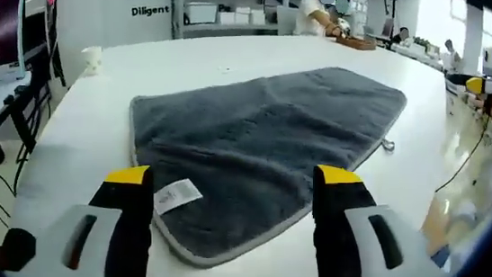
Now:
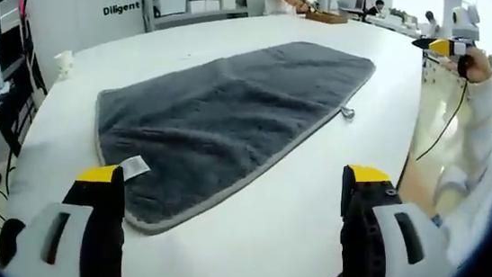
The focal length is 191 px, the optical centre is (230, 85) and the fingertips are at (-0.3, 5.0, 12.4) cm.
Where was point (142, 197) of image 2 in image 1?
[195, 228]
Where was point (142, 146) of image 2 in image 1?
[190, 167]
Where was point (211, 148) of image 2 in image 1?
[268, 176]
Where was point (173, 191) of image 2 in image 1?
[231, 222]
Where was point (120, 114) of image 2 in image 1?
[161, 127]
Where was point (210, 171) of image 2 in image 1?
[270, 200]
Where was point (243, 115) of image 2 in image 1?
[295, 142]
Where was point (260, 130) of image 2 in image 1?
[313, 159]
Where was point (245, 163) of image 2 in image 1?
[304, 193]
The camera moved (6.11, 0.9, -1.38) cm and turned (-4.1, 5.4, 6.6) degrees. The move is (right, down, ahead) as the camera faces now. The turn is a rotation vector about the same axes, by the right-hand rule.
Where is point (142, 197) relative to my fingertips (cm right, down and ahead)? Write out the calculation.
Same point in image 1: (195, 228)
Lens distortion: too large to triangulate
Depth ~ 16.1 cm
Right of the camera ~ -9.2 cm
Down from the camera ~ 11.9 cm
Offset = (right, down, depth) - fingertips = (-9.2, 11.9, 16.1) - (-0.3, 5.0, 12.4) = (-8.9, 6.9, 3.7) cm
Between the fingers? no
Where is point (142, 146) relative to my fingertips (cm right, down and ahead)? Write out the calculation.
Same point in image 1: (190, 167)
Lens distortion: too large to triangulate
Depth ~ 23.1 cm
Right of the camera ~ -11.9 cm
Down from the camera ~ 8.3 cm
Offset = (right, down, depth) - fingertips = (-11.9, 8.3, 23.1) - (-0.3, 5.0, 12.4) = (-11.6, 3.3, 10.7) cm
Between the fingers? no
